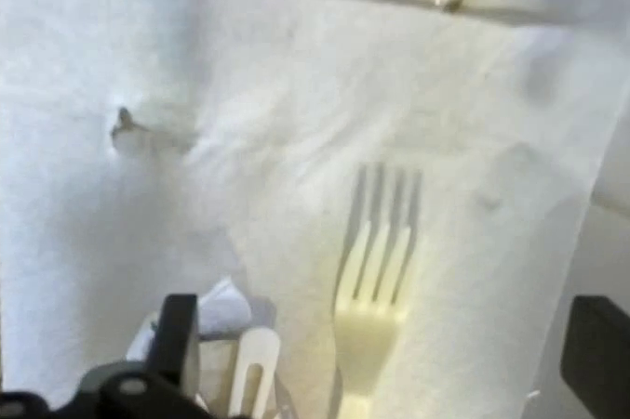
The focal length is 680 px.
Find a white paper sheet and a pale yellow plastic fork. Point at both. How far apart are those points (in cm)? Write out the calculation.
White paper sheet: pixel (60, 216), depth ≈ 21.2 cm
Pale yellow plastic fork: pixel (366, 339), depth ≈ 23.1 cm
Gap in the image plane ≈ 10.7 cm
Depth gap = 23.1 - 21.2 = 1.9 cm
Straight-line distance = sqrt(gap in the image plane^2 + depth gap^2) = sqrt(10.7^2 + 1.9^2) = 10.9 cm
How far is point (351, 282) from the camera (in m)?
0.224
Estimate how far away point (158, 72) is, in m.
0.197
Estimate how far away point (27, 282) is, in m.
0.219
